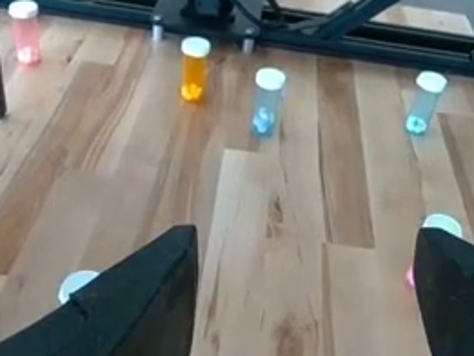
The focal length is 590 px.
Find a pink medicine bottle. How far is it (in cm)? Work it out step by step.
Pixel: (24, 9)
Edge pixels: (21, 0), (30, 64)
Span in pixels = √((30 − 21)² + (64 − 0)²) = 65 px
Real span ≈ 6.7 cm
Depth = focal length × real span / span in pixels = 590 × 6.7 / 65 = 60.8 cm
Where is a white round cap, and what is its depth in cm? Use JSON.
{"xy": [431, 82], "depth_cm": 58.4}
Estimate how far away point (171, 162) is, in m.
0.53
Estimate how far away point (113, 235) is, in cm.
45.3
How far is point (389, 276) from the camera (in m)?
0.46
